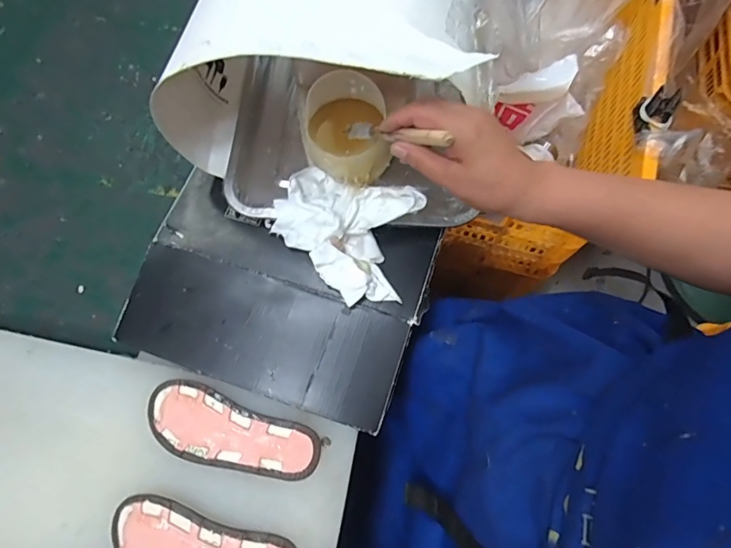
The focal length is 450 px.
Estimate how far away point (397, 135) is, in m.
0.399
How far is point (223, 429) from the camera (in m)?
0.438
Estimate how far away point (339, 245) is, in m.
0.451
